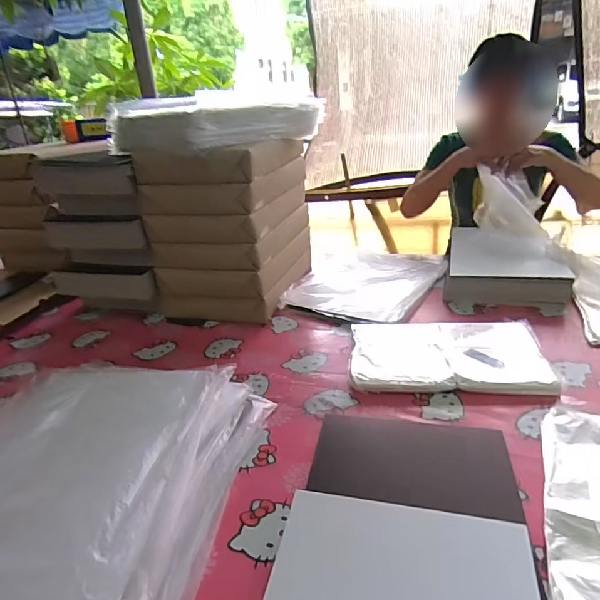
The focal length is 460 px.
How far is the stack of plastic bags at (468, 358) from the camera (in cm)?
83.0
